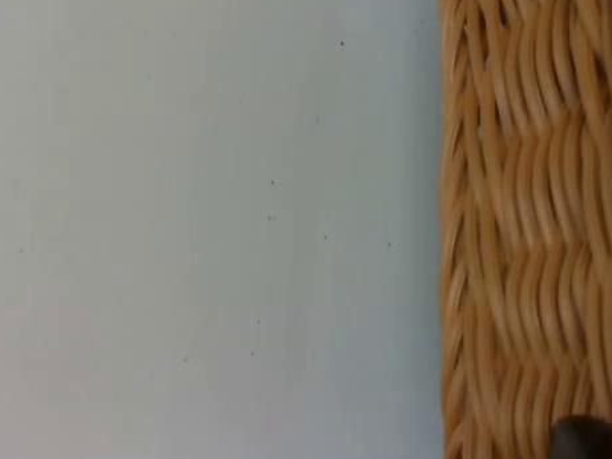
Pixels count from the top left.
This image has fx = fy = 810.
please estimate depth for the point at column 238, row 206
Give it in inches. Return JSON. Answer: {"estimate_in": 9.8}
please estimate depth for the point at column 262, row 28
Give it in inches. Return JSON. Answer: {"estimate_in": 10.2}
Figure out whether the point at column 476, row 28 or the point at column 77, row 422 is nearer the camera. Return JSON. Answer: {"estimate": "point at column 476, row 28"}
